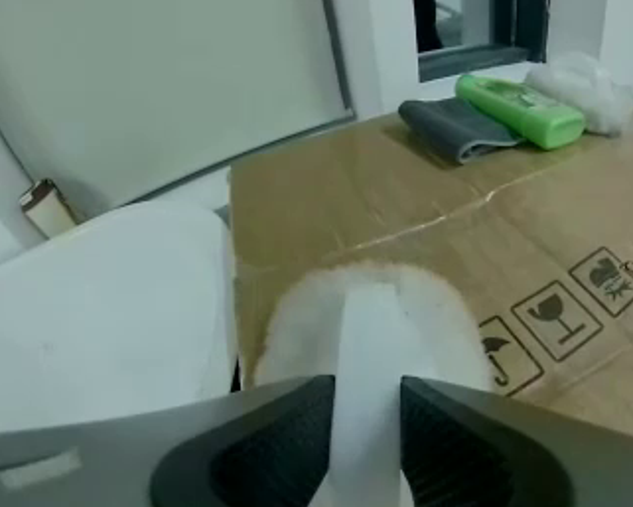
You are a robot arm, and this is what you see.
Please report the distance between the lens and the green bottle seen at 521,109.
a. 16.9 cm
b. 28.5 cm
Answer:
b
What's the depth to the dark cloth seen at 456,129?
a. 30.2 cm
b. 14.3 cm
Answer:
a
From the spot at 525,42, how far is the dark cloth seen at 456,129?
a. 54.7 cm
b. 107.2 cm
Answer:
b
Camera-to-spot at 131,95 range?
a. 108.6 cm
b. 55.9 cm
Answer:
b
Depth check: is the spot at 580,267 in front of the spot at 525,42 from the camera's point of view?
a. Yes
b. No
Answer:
a
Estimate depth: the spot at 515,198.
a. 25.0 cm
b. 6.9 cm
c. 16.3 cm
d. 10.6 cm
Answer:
a
